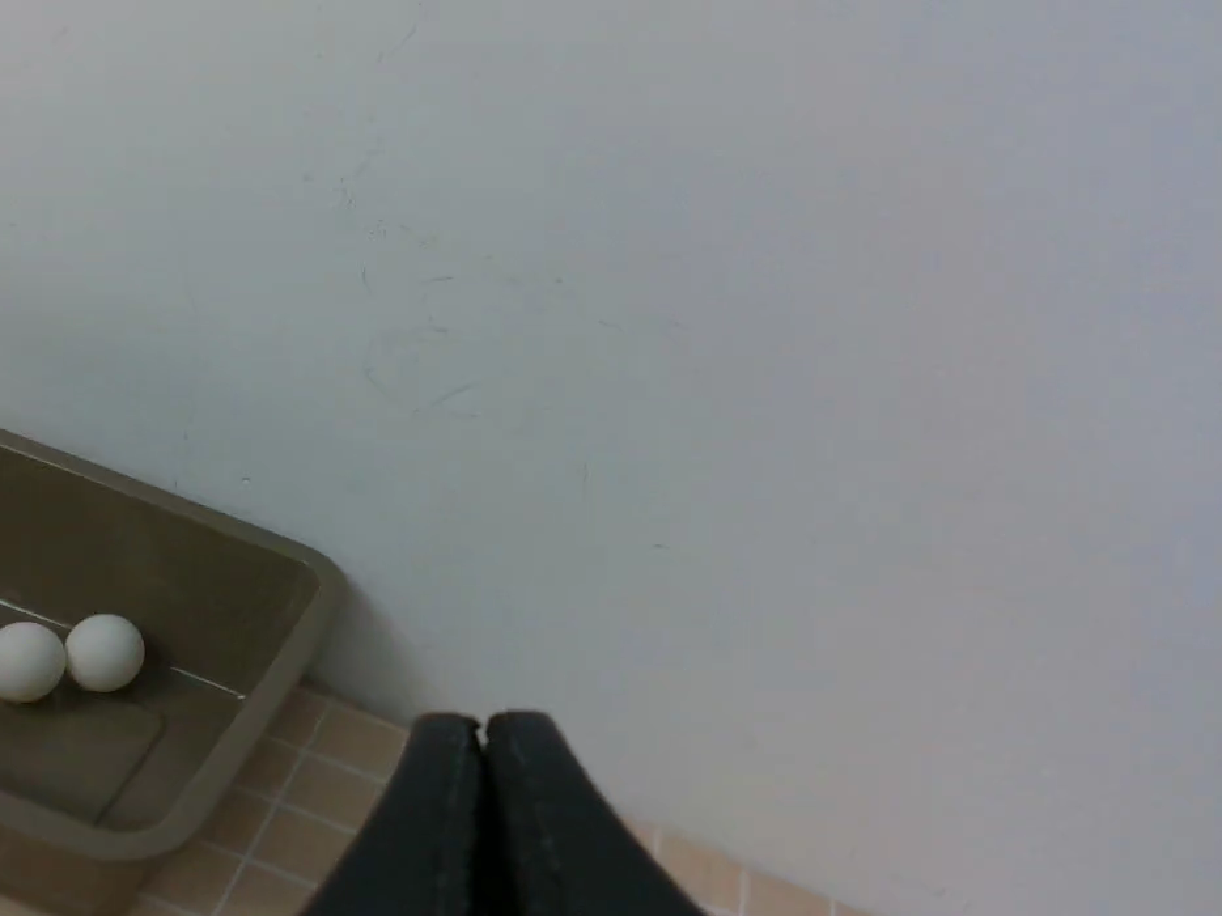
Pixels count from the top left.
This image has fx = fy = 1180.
Question: Jaw opening for the ball @ (101, 645) (cm)? Leave out the unit.
Answer: 3.9

